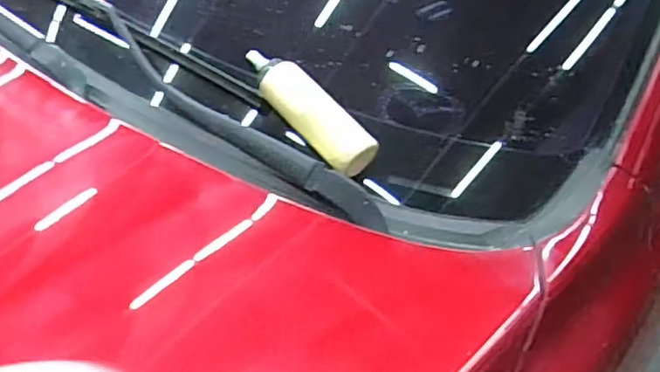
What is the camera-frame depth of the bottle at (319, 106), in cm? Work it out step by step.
Opposite edges: (249, 51), (367, 166)
Physical size across the line of sight ≈ 19.3 cm
Apparent size = √((367 - 249)² + (166 - 51)²) = 165 px
Focal length ≈ 600 px
Distance from the camera = focal length × physical size / apparent size = 600 × 19.3 / 165 = 70.2 cm
